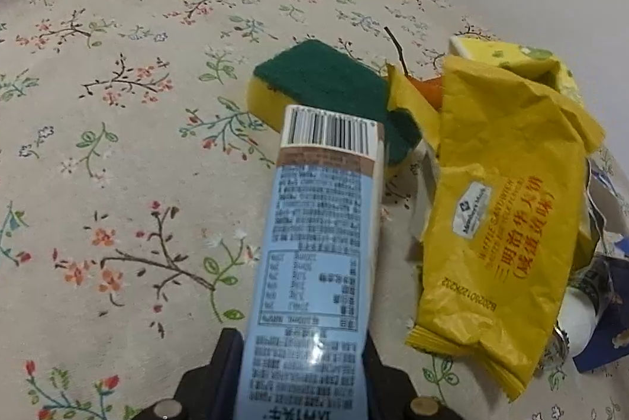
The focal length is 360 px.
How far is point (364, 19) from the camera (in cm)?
29.0
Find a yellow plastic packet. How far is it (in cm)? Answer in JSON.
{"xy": [501, 233], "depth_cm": 12.3}
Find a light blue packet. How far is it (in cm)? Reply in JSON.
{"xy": [300, 414], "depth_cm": 8.2}
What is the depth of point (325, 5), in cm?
28.5
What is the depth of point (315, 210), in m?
0.10
